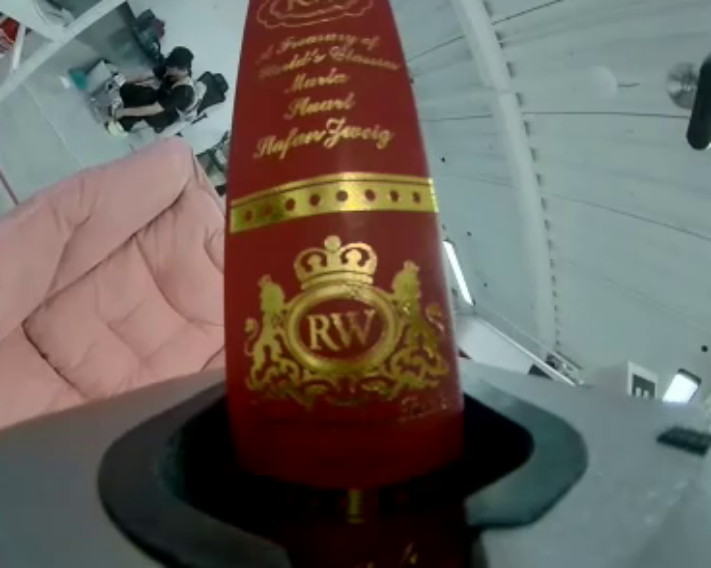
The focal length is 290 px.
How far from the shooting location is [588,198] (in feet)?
6.136

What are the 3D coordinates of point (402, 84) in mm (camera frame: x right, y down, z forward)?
(17, -66, 83)

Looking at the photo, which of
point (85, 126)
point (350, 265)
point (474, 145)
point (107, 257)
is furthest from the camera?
point (474, 145)

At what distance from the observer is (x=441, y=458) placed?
83 mm

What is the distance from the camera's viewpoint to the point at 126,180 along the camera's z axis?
17.36 inches

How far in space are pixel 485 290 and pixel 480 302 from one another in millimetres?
437

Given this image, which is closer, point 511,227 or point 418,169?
point 418,169

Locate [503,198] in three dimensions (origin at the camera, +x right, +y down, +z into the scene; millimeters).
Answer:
(1587, -868, 2830)

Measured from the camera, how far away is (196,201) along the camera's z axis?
601 millimetres

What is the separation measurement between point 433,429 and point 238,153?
101 mm

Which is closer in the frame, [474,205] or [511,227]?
[511,227]

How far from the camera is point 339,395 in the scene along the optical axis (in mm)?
76

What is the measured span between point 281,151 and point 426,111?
3588 mm

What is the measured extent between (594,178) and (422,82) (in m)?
2.010

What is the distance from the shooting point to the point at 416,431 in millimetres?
80

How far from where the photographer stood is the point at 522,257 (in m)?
3.188

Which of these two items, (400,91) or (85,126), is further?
(85,126)

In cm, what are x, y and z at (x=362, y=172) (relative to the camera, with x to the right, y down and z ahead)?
(0.2, -3.0, 7.4)

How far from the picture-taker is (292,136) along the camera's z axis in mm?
74

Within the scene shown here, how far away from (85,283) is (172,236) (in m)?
0.208

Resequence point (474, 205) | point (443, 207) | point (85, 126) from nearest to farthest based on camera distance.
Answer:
1. point (85, 126)
2. point (474, 205)
3. point (443, 207)

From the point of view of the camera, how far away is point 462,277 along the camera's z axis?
446.2 cm

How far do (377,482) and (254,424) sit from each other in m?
0.038
